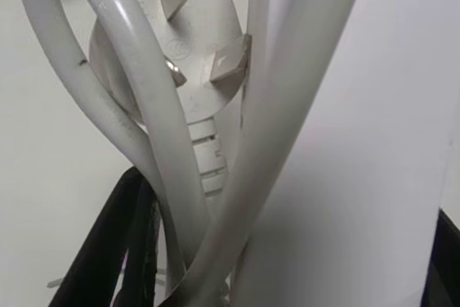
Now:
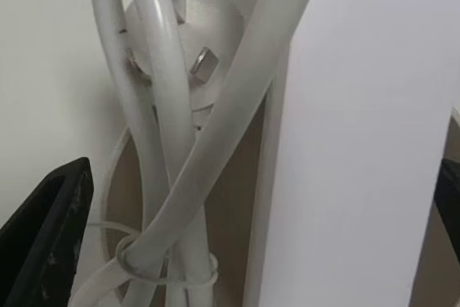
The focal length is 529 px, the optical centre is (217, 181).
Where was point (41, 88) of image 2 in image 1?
out of view
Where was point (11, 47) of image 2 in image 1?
out of view
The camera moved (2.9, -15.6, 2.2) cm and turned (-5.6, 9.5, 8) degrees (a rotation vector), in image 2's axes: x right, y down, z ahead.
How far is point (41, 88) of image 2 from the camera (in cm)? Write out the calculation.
Match in image 1: out of view, so can't triangulate
Depth ≈ 21.1 cm
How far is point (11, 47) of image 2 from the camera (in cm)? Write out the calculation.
Match in image 1: out of view, so can't triangulate
Depth ≈ 20.6 cm
